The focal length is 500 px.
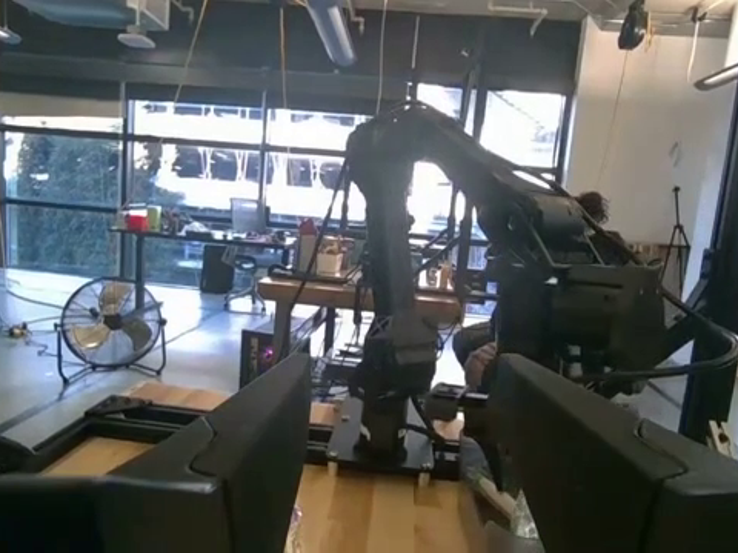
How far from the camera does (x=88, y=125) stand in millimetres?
4580

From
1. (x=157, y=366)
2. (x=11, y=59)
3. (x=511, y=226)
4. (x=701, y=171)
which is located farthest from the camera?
(x=11, y=59)

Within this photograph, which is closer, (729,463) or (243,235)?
(729,463)

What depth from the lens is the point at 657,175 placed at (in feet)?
13.401

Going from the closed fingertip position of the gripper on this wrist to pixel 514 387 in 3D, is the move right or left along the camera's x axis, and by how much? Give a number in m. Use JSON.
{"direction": "right", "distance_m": 0.018}

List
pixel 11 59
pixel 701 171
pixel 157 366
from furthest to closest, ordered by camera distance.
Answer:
pixel 11 59, pixel 701 171, pixel 157 366

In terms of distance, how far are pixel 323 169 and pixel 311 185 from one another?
0.579 feet

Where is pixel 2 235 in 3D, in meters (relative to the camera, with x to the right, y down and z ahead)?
(-3.508, -0.388, 4.706)

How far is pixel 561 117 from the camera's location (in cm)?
432.4

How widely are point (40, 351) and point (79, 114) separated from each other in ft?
7.922

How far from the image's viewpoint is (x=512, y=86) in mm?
4325

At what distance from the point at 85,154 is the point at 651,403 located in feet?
16.512

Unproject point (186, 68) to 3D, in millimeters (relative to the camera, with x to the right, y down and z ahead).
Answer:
(-1639, -1872, 4464)

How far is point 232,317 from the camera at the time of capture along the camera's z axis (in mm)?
4299

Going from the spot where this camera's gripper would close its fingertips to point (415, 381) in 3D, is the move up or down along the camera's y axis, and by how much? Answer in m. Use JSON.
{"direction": "down", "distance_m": 0.102}

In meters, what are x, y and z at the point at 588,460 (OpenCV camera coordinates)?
(0.032, 0.027, 0.071)

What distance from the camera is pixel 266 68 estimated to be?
4.425 meters

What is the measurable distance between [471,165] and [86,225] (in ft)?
16.493

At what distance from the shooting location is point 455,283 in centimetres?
207.0

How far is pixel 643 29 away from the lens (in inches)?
154.16

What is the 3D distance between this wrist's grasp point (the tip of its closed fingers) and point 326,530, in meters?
0.433

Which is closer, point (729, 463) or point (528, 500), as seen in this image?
point (729, 463)

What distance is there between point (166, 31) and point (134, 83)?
0.551 meters

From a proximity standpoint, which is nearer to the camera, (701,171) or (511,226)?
(511,226)

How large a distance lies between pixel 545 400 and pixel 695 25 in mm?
5045

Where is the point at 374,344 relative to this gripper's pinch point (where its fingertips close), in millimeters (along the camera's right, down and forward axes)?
(-4, 60, 469)

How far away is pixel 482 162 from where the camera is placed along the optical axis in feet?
1.523
